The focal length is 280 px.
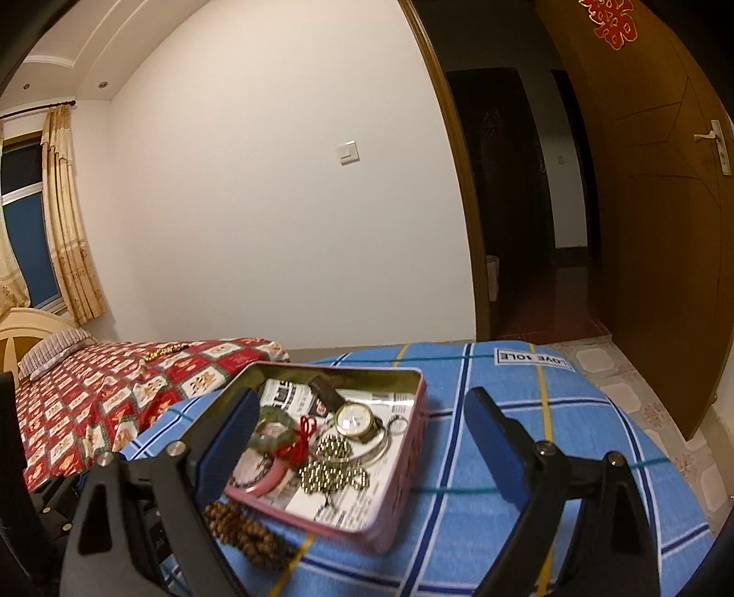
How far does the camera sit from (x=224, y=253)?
1.487 metres

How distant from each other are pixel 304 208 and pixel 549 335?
150.7 centimetres

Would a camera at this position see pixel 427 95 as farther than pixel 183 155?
No

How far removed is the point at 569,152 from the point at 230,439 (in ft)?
10.885

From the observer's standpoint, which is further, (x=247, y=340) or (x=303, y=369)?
(x=247, y=340)

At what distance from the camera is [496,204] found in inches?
93.89

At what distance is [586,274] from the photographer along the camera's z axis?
1.991 meters

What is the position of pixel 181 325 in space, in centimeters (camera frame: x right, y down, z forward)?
(-136.3, 9.4, 186.0)

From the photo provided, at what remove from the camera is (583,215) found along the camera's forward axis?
6.971 ft

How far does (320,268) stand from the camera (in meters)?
1.374

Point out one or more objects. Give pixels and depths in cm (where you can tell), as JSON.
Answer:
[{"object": "green jade bangle", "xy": [271, 436]}, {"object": "red patterned cover", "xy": [115, 391]}, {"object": "gold watch", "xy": [354, 419], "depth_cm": 24.2}, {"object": "wooden door", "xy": [665, 183]}, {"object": "blue plaid cloth", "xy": [581, 425], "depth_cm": 15.9}, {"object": "pink bangle", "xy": [269, 482]}]

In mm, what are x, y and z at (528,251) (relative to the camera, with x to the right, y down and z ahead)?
(1765, -644, 2482)

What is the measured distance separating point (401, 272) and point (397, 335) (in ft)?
1.086

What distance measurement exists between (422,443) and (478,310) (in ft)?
3.841

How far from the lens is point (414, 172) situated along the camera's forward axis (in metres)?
1.078

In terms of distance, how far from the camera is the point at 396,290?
52.11 inches

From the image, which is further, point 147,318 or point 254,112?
point 147,318

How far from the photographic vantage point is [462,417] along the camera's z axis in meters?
0.223
